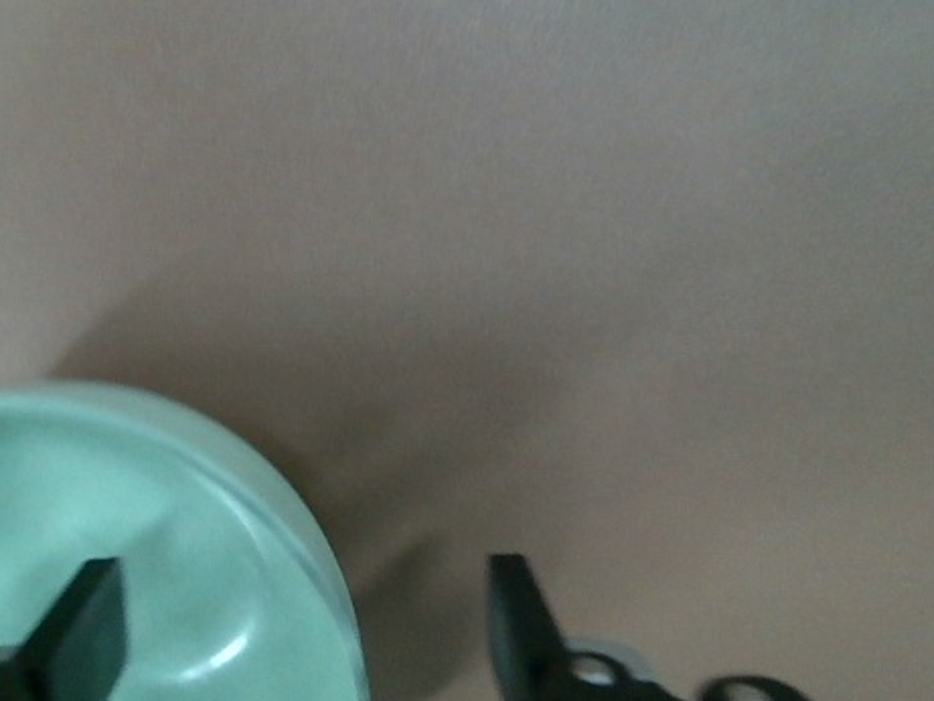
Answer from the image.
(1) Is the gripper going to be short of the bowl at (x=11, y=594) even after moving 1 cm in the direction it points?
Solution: yes
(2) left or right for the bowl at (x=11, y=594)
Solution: left
